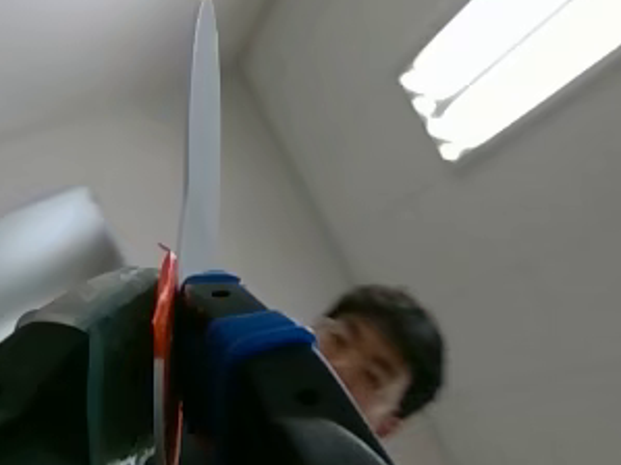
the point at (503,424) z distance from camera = 2.25 meters.
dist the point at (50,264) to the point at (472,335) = 1.33 meters.
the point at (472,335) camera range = 2.20 meters.
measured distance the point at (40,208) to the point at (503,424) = 1.47 meters.
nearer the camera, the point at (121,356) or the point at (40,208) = The point at (121,356).
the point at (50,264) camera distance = 2.57 meters.
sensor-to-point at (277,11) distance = 2.36 meters.
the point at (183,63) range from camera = 2.45 meters.
